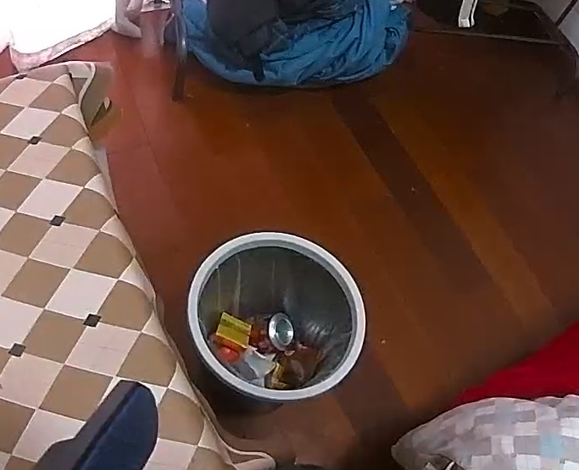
[request] Estimate the camera's range to the spot at pixel x=173, y=76.
[reply] 130 centimeters
[request] Estimate the camera's range to the wood floor at x=448, y=184.
[reply] 132 centimeters
[request] Estimate the camera's range to the yellow wrapper at x=232, y=330.
[reply] 85 centimeters
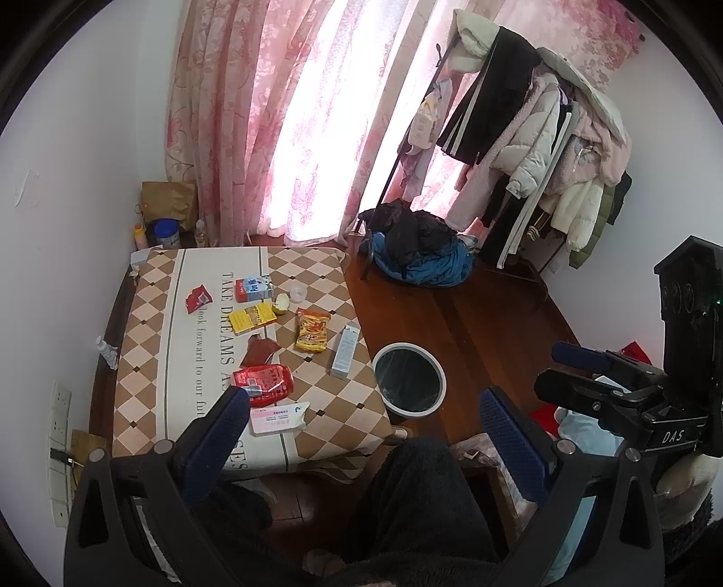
[request] Estimate the camera's range to the pink-white packet at x=278, y=418.
[reply] 45 centimeters
[request] Estimate the camera's range to the pale blue carton at x=346, y=350.
[reply] 59 centimeters
[request] Estimate the camera's range to the white-rimmed bin at x=409, y=378.
[reply] 98 centimeters
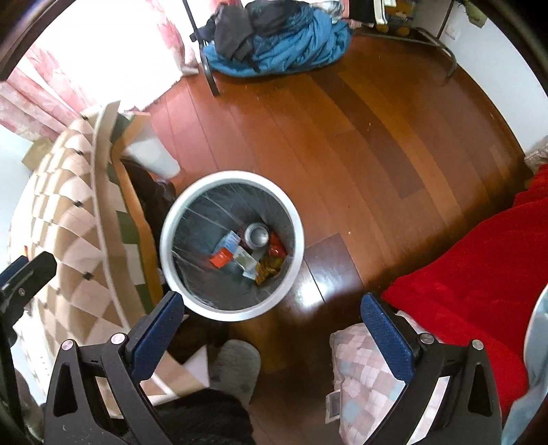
[request] Estimate the camera's range to the grey slipper at x=236, y=368.
[reply] 49 centimeters
[request] Estimate the camera's range to the orange packet at x=221, y=257.
[reply] 49 centimeters
[request] Estimate the camera's range to the round white-rimmed bin at x=294, y=212.
[reply] 33 centimeters
